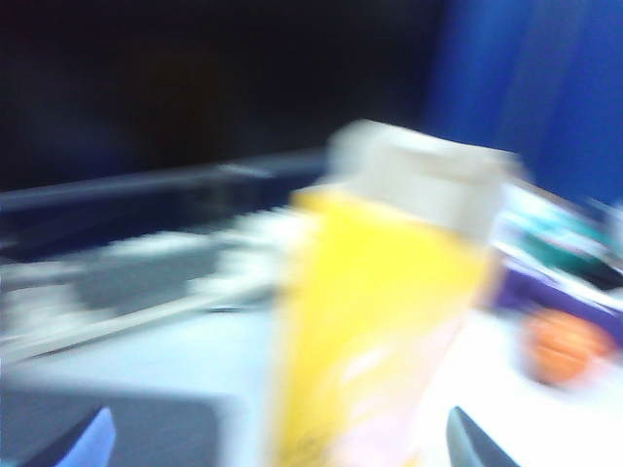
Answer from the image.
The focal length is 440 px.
| depth at the orange seen at (565, 345) | 0.46 m |
| the surface at (443, 271) depth value | 0.21 m |
| the bag seen at (380, 321) depth from viewpoint | 0.23 m |
| the surface at (411, 217) z-depth | 0.36 m |
